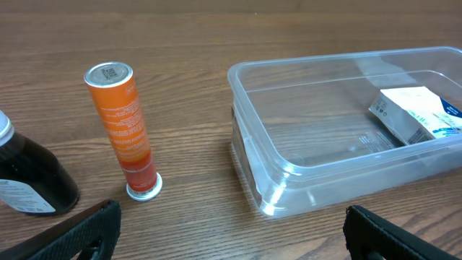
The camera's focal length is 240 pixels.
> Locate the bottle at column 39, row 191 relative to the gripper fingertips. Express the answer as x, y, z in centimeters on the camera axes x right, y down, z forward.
(-14.8, 1.3, 8.4)
